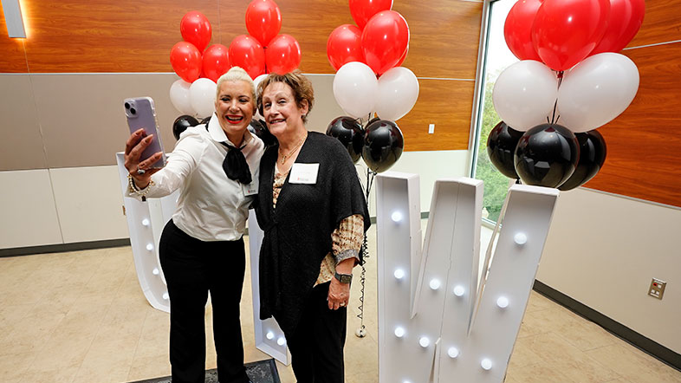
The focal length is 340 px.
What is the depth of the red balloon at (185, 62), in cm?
271.3
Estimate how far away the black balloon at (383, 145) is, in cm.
194.4
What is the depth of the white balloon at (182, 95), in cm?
287.9
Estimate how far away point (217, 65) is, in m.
2.709
